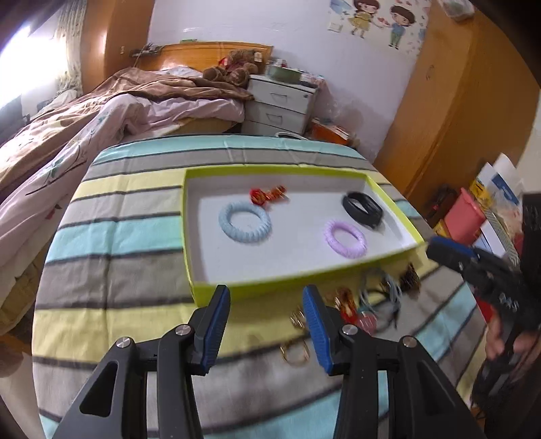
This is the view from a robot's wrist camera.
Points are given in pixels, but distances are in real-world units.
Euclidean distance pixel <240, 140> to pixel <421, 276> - 38cm
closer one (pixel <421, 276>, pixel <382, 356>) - Pixel <382, 356>
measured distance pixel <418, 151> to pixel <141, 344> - 116cm
